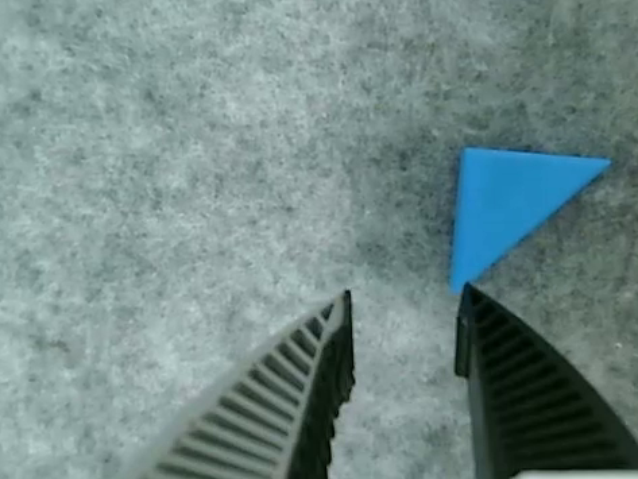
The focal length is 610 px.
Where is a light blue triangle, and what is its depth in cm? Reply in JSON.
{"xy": [509, 205], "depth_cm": 13.0}
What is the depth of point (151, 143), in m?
0.130
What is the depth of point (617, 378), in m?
0.147
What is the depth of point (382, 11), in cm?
12.9
